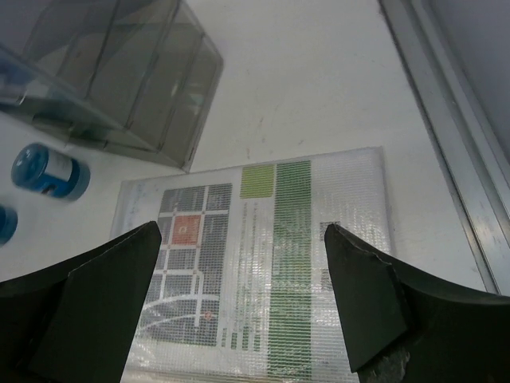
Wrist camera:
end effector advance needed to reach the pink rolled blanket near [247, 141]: can't see any pink rolled blanket
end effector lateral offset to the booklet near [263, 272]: right by 1.4 centimetres
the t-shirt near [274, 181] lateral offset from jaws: not in the image
